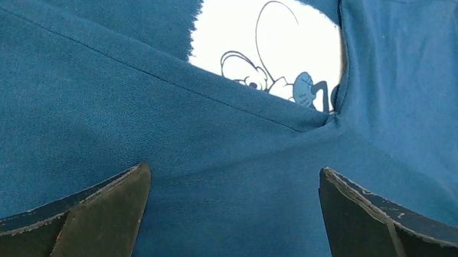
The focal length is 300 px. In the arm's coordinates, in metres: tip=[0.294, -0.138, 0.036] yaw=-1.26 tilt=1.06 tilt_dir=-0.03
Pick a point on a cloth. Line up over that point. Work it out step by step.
Cloth: at (106, 90)
Going straight down, the gripper lands at: (213, 172)
Error right in the picture ≈ -0.057 m
Error up in the picture ≈ 0.039 m
Picture right, in the arm's axes = (cos(yaw), sin(yaw)) = (cos(-1.26), sin(-1.26)) = (0.306, -0.952)
Picture up, in the arm's axes = (-sin(yaw), cos(yaw)) = (0.952, 0.306)
Move = error right × picture right + error up × picture up = -0.057 × (0.306, -0.952) + 0.039 × (0.952, 0.306) = (0.020, 0.066) m
New position = tip + move = (0.294, -0.138) + (0.020, 0.066) = (0.314, -0.072) m
Length of the move = √(0.020² + 0.066²) = 0.069 m
Lined up already (within 0.02 m)? 0.069 ≥ 0.02, so no
